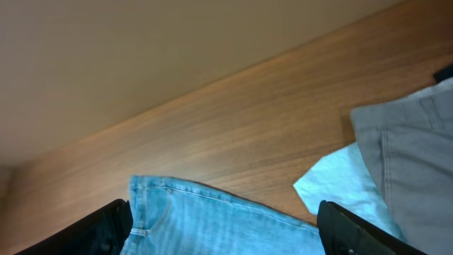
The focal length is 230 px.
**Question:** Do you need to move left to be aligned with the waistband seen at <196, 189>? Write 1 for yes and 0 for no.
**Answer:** 1

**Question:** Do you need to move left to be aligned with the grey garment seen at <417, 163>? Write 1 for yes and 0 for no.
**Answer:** 0

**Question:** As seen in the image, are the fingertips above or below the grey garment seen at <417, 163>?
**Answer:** below

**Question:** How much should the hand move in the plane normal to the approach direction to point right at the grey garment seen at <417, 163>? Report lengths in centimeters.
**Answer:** 25.4 to the right, 9.7 down

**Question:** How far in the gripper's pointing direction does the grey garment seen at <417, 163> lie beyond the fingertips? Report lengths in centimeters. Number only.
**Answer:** 18.3

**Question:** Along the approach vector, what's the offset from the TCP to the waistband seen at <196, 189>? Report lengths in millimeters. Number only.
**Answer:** 306

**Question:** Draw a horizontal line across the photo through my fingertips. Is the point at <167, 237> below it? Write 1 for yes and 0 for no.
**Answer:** 1

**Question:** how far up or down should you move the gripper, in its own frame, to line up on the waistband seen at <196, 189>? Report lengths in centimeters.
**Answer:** 24.4 down

